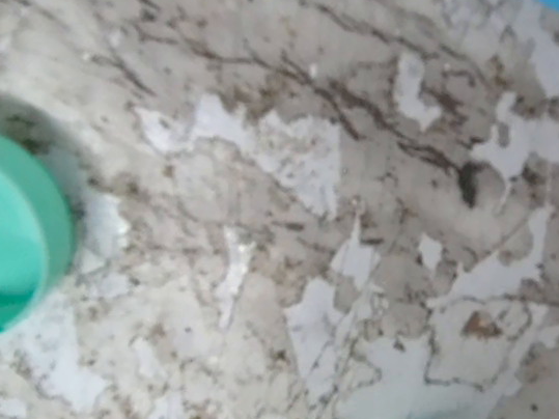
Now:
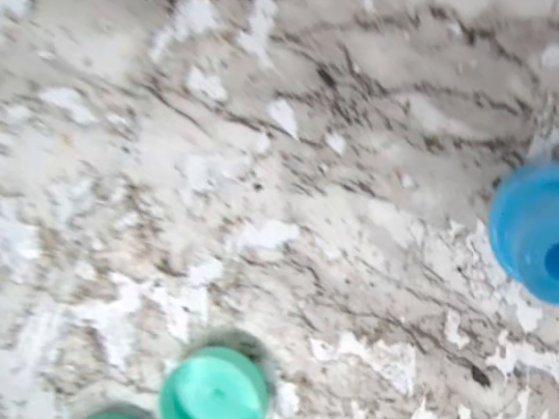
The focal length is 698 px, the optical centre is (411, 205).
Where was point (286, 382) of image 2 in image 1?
[102, 192]
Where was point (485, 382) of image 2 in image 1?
[470, 192]
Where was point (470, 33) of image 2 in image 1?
out of view
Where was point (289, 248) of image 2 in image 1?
out of view
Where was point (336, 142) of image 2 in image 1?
out of view
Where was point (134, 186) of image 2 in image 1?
out of view
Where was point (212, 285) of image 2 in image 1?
out of view
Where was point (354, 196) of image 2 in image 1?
out of view
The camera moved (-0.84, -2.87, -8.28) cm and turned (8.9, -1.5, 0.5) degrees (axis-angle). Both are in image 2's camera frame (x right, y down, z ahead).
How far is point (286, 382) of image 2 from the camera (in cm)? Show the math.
In image 1: (102, 192)
Lens distortion: small, but non-square pixels can throw off triangulation
Depth ~ 18.0 cm
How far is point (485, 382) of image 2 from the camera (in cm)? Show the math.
In image 1: (470, 192)
Lens distortion: small, but non-square pixels can throw off triangulation
Depth ~ 17.6 cm
